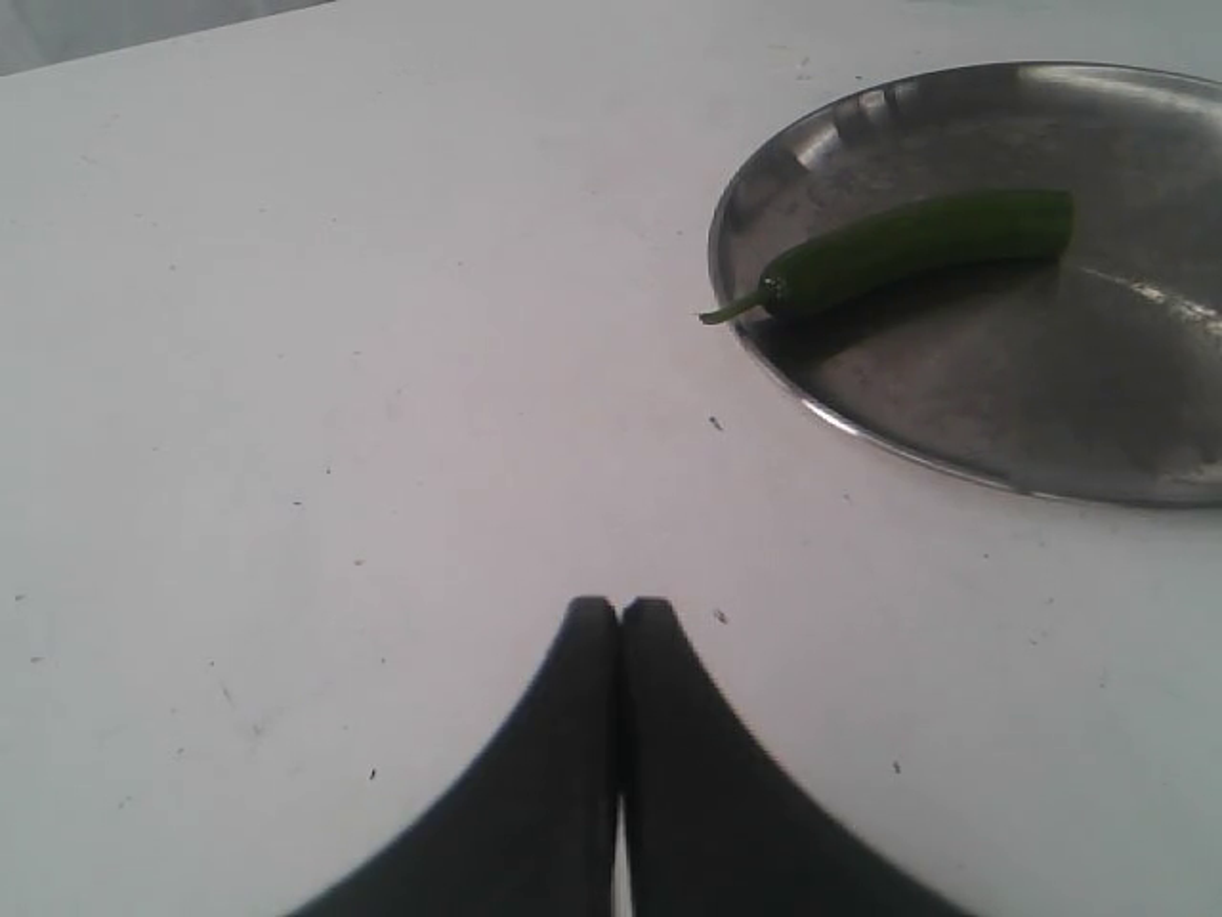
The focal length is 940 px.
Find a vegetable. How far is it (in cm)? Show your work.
Position in the image: (917, 237)
Edge pixels: (758, 284), (1074, 209)
Apparent span = √((1074 - 758)² + (284 - 209)²) = 325 px
True span ≈ 11.5 cm
Distance = focal length · true span / apparent span = 940 · 11.5 / 325 = 33.3 cm
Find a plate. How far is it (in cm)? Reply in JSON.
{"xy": [1070, 383], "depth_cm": 31.7}
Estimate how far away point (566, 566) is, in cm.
28.4
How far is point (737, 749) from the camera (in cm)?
8.3
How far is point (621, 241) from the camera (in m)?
0.404
